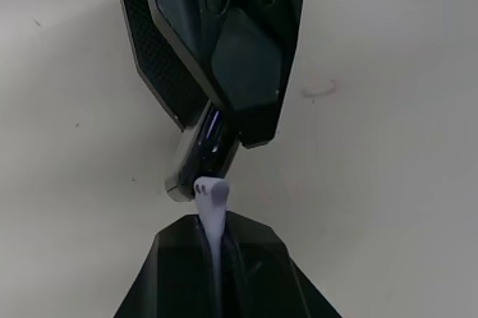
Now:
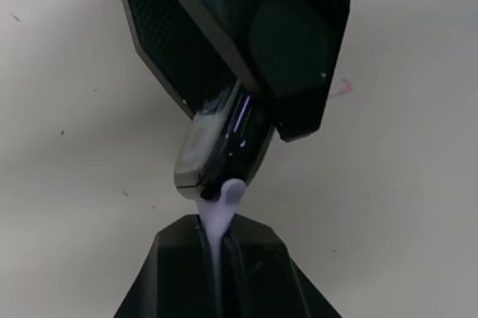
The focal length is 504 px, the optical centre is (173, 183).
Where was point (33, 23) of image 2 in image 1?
[51, 30]
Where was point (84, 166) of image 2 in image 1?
[94, 161]
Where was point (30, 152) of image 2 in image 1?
[44, 148]
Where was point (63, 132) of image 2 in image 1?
[75, 130]
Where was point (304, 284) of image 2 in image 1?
on the gripper
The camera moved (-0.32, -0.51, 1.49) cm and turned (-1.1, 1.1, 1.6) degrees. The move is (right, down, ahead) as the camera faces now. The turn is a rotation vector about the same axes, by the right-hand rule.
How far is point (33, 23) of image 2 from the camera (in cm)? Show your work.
In image 1: (51, 30)
Lens distortion: small
Corrected for the turn = (51, 30) rotated by (1.1, -1.1, -1.6) degrees = (36, 22)
Parallax in x = 36 - 33 = 3 px, too small to triangulate
Estimated depth ≈ 20.1 cm
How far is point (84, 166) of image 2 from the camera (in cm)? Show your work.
In image 1: (94, 161)
Lens distortion: small
Corrected for the turn = (94, 161) rotated by (1.1, -1.1, -1.6) degrees = (83, 154)
Parallax in y = 154 - 166 = -12 px
Pixels from centre = 154 - 183 = -29 px
Depth = (focal length * move down - pixels from centre * move ahead) / parallax = (504 * (-0.51) - (-29) * 1.49) / (-12) = (-257.04 - (-43.21)) / (-12) = -213.83 / (-12) = 17.8 cm
